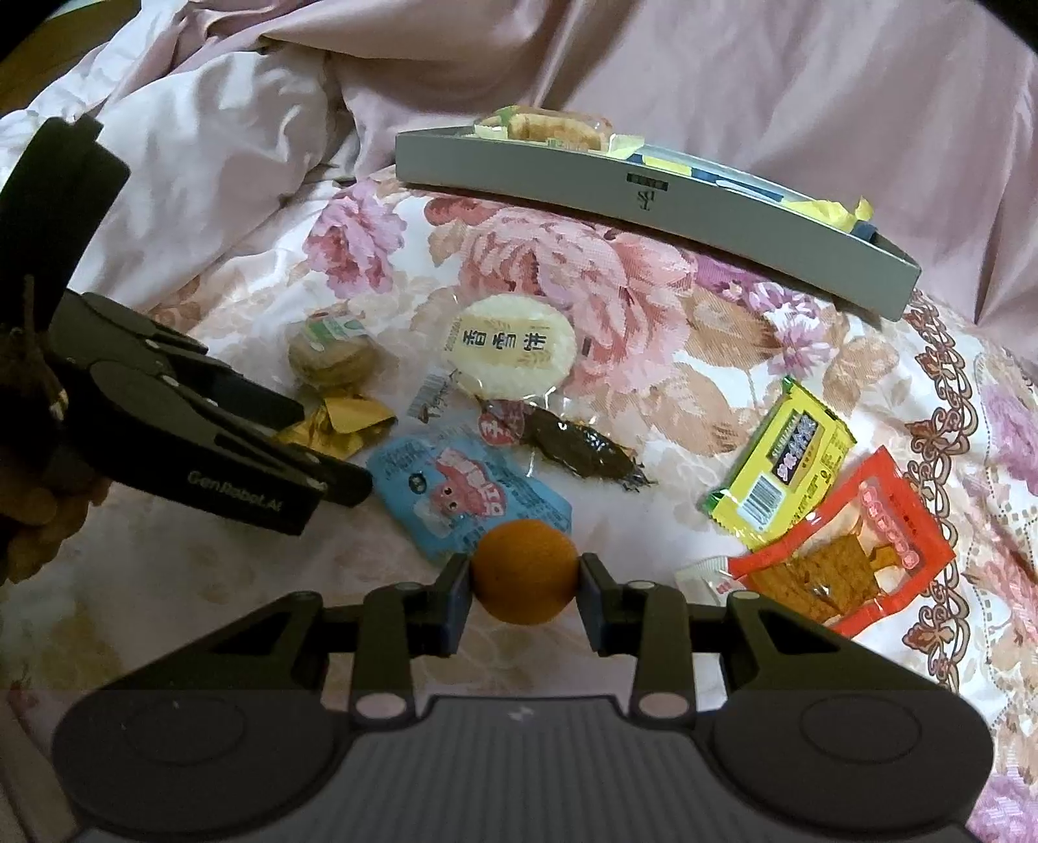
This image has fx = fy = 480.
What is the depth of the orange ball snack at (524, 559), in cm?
13.9
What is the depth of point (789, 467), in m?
0.21
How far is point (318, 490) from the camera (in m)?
0.15
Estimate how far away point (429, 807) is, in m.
0.04
